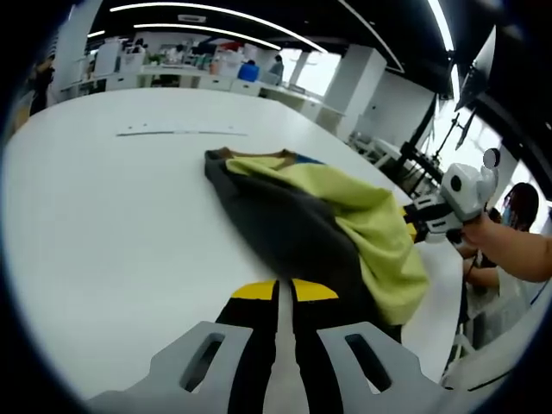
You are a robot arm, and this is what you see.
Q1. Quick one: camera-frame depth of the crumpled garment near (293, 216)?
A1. About 0.167 meters.

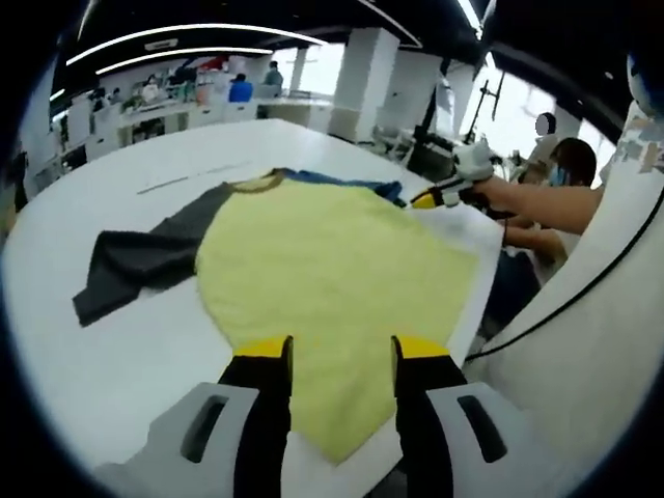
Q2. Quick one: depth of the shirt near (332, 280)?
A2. About 0.249 meters.

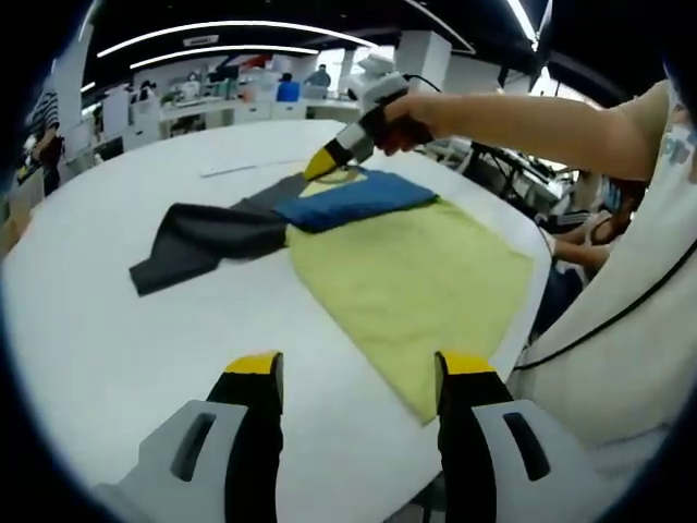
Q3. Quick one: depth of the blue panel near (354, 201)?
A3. About 0.363 meters.

